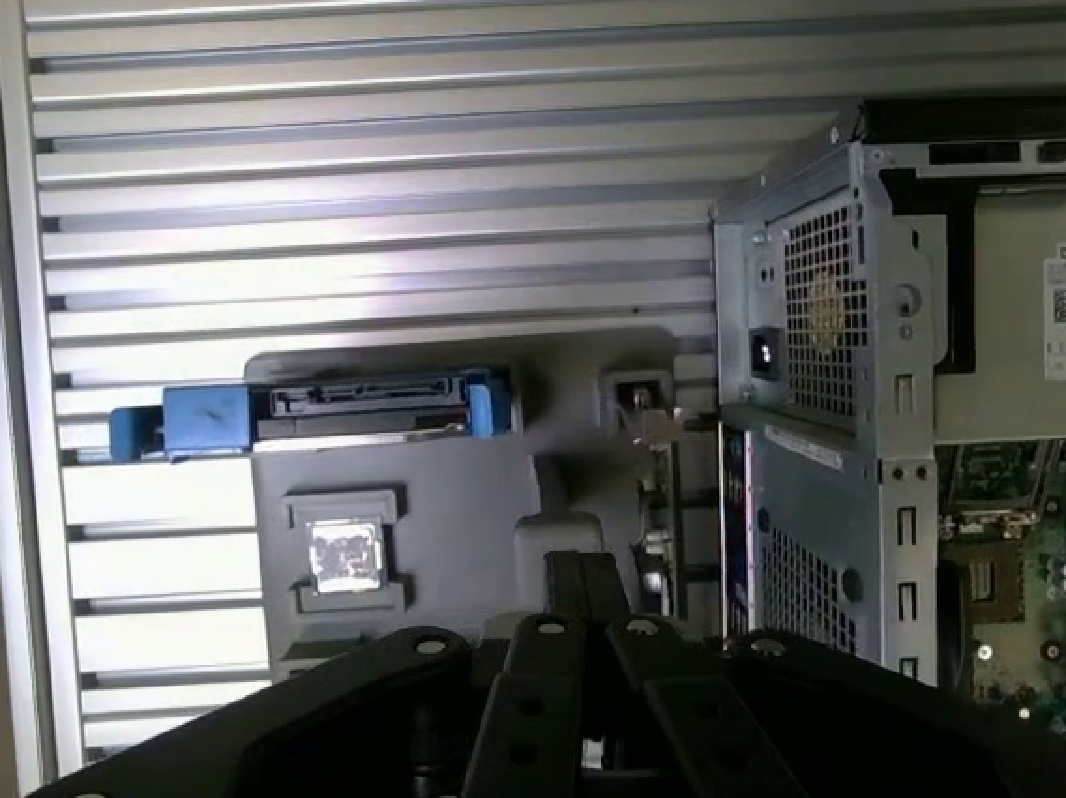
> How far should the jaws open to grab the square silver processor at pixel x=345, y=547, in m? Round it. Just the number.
0.04
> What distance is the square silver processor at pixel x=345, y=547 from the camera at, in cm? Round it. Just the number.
36
